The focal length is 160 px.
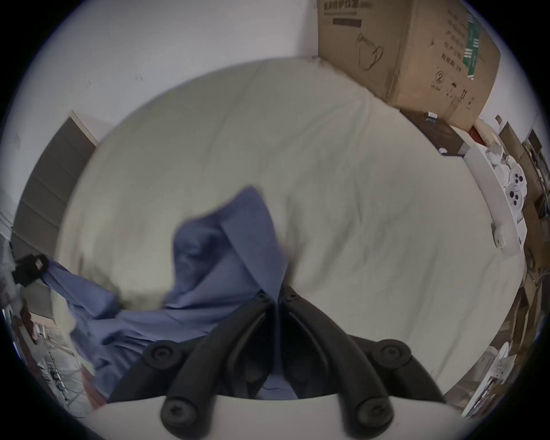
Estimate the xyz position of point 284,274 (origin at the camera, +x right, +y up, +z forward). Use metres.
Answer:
(0.010, -0.054, 0.156)

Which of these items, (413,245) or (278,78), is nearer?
(413,245)

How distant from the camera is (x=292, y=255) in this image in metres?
0.166

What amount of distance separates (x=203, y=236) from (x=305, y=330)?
0.504ft

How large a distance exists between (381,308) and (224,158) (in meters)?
0.287

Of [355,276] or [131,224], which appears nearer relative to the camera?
[355,276]

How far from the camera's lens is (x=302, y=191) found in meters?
0.194

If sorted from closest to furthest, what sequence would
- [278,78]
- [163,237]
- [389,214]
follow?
[389,214] → [163,237] → [278,78]

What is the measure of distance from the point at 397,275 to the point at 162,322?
28.7 cm

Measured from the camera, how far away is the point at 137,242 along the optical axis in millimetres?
199

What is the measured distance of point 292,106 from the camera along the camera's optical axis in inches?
11.06

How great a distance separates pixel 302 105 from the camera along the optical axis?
0.917ft

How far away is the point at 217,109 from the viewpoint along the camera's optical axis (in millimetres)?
319

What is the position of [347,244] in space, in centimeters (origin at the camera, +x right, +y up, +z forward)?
(7.8, -2.6, 16.3)

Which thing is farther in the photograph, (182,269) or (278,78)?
(278,78)

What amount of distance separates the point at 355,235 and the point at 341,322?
9.4 centimetres

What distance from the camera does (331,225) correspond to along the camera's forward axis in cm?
17.3

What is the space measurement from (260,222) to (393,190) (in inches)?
7.20

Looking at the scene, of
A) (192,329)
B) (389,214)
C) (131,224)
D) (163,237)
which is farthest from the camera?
(131,224)

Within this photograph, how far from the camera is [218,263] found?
6.69 inches

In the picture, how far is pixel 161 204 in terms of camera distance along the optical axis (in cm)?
22.0

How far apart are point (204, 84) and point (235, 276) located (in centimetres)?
72.0

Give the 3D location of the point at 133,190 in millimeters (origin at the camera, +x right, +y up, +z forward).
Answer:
(-293, 62, 251)
